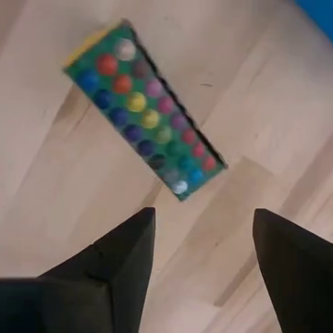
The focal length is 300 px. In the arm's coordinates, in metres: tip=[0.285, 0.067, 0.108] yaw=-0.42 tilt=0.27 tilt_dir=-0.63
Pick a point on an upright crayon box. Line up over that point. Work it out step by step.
Upright crayon box: at (143, 108)
Spot straight below the gripper: (193, 190)
Error right in the picture: about -0.020 m
Error up in the picture: about 0.037 m
Picture right, in the arm's axes = (cos(yaw), sin(yaw)) = (cos(-0.42), sin(-0.42)) = (0.913, -0.408)
Picture up, in the arm's axes = (-sin(yaw), cos(yaw)) = (0.408, 0.913)
Move = error right * picture right + error up * picture up = -0.020 * (0.913, -0.408) + 0.037 * (0.408, 0.913) = (-0.003, 0.042) m
Goal = tip + move = (0.285, 0.067) + (-0.003, 0.042) = (0.282, 0.109) m
Length of the move = sqrt((-0.003)^2 + 0.042^2) = 0.042 m
Lined up before moving (within 0.02 m)? 0.042 >= 0.02, so no
